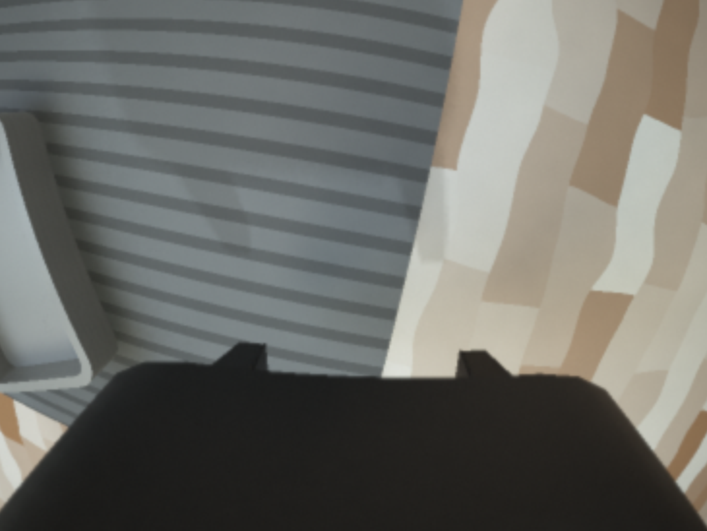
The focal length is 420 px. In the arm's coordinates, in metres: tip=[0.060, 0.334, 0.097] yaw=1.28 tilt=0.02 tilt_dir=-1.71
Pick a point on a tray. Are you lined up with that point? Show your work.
Tray: at (2, 262)
Spot straight below the gripper: (364, 322)
Offset right in the image ≈ -0.161 m
Offset up in the image ≈ 0.012 m
Image right, in the arm's axes = (cos(yaw), sin(yaw)) = (cos(1.28), sin(1.28)) = (0.287, 0.958)
Image up, in the arm's axes = (-sin(yaw), cos(yaw)) = (-0.958, 0.287)
Move = offset right · image right + offset up · image up = -0.161 · (0.287, 0.958) + 0.012 · (-0.958, 0.287) = (-0.058, -0.151) m
Target = tip + move = (0.060, 0.334) + (-0.058, -0.151) = (0.002, 0.183) m
Length of the move = √((-0.058)² + (-0.151)²) = 0.162 m
Lined up (within 0.02 m)? 0.162 ≥ 0.02, so no
